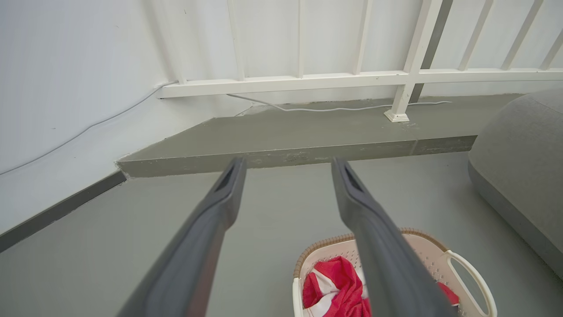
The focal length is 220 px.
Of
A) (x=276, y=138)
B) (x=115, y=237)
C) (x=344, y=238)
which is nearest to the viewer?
(x=344, y=238)

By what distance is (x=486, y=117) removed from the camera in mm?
820

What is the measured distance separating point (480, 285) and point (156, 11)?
2.909ft

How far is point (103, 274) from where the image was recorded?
0.475 metres

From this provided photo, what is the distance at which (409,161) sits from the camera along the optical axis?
2.403 feet

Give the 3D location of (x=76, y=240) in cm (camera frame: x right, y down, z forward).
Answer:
(-54.0, 23.6, 54.2)

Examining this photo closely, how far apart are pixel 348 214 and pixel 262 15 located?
0.872m

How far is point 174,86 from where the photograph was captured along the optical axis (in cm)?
66.7

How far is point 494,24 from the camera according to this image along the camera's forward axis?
80.2 centimetres

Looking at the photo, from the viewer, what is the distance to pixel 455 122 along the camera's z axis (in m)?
0.794

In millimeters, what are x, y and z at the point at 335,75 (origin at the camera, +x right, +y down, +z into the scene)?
(185, -249, 704)

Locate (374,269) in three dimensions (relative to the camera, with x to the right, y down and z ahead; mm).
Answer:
(30, 37, 66)

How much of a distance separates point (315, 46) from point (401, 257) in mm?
931

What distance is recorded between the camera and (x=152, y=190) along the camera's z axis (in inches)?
26.45

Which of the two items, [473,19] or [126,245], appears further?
[473,19]

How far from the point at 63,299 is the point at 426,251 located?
2.509 feet

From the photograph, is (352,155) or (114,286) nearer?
(114,286)

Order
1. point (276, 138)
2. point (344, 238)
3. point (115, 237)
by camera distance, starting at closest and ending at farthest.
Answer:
point (344, 238) < point (115, 237) < point (276, 138)

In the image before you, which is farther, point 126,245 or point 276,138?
point 276,138

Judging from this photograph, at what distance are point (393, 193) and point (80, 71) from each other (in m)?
0.899

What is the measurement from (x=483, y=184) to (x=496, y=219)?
0.106 metres

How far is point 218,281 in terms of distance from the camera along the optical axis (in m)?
0.461

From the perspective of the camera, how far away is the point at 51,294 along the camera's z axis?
439 millimetres
